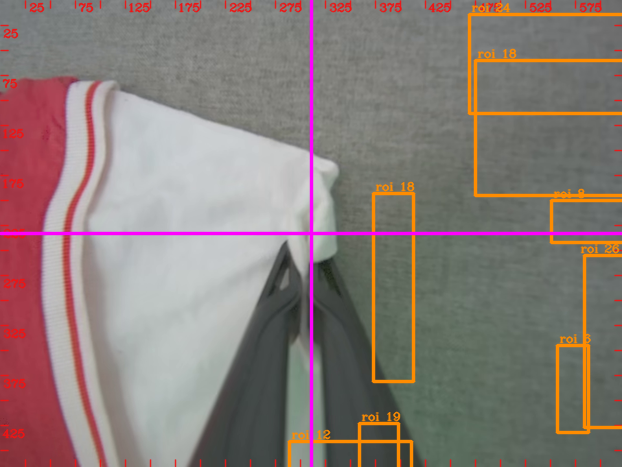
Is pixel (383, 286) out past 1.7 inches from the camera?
yes

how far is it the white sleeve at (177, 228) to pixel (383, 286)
They're about 3 inches apart.

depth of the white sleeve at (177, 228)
Depth: 4 inches.

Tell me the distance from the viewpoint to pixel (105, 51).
Depth: 4 inches.

